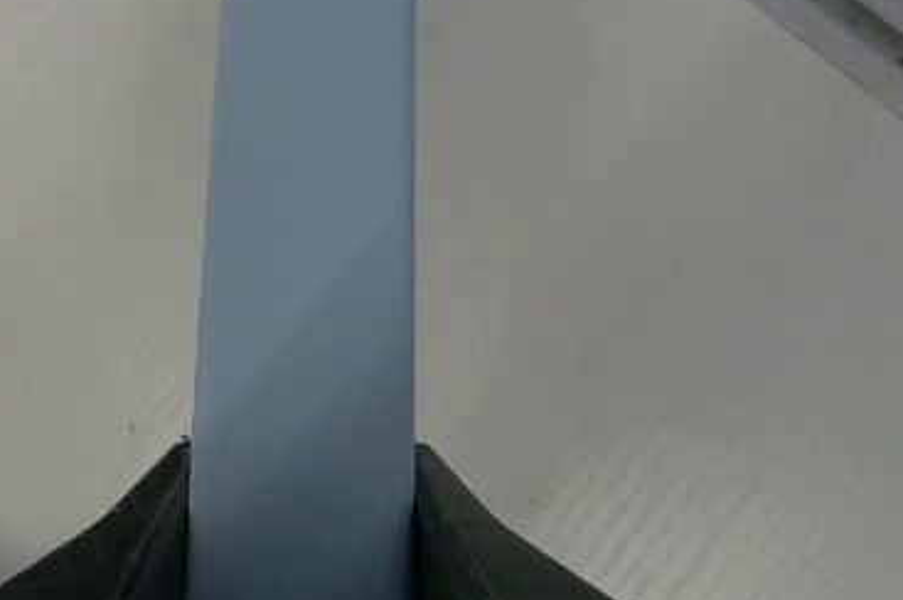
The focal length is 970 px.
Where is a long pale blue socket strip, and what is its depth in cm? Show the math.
Position in the image: (301, 483)
Edges: (209, 219), (413, 222)
Size in the image = √((413 − 209)² + (222 − 219)²) = 204 px
Physical size ≈ 2.5 cm
Depth = focal length × physical size / size in the image = 970 × 2.5 / 204 = 11.9 cm
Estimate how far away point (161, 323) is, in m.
0.24
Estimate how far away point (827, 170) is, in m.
0.24
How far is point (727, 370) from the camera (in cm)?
23.3
